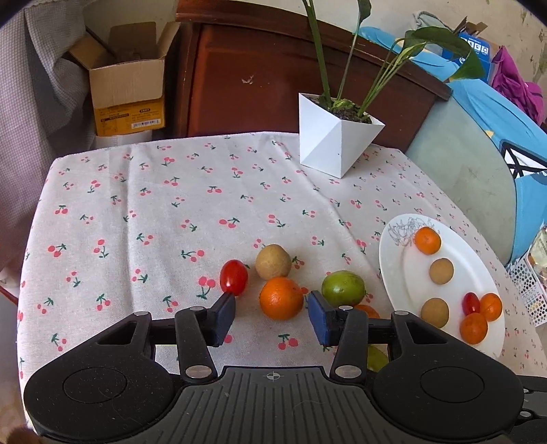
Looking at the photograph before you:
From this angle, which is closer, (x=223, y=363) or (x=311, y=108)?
(x=223, y=363)

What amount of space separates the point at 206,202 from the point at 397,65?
27.4cm

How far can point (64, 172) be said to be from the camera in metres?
0.199

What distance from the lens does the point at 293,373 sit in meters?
0.061

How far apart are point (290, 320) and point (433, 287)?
0.164m

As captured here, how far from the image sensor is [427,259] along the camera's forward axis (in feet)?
0.826

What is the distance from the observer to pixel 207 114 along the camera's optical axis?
28.7 centimetres

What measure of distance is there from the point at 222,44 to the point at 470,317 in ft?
1.258

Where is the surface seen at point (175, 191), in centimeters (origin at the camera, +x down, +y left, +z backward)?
(-4.2, 9.4, -22.7)

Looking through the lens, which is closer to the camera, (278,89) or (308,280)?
(308,280)

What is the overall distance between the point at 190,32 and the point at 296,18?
119mm

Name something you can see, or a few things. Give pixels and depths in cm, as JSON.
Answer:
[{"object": "cherry-print tablecloth", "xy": [178, 218], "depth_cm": 20.7}, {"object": "red tomato", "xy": [233, 277], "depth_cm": 16.9}, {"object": "brown fruit", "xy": [274, 261], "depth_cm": 17.7}, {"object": "orange", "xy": [281, 297], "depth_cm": 15.9}, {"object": "white faceted planter", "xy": [333, 143], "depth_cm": 27.6}]

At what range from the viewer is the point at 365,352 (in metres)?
0.069

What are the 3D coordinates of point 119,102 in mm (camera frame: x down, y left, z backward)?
(-213, 247, -310)

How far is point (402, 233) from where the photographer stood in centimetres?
25.8

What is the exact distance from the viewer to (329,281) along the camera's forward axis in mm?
182

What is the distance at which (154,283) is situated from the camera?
0.533 feet

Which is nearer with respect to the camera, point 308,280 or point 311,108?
point 308,280
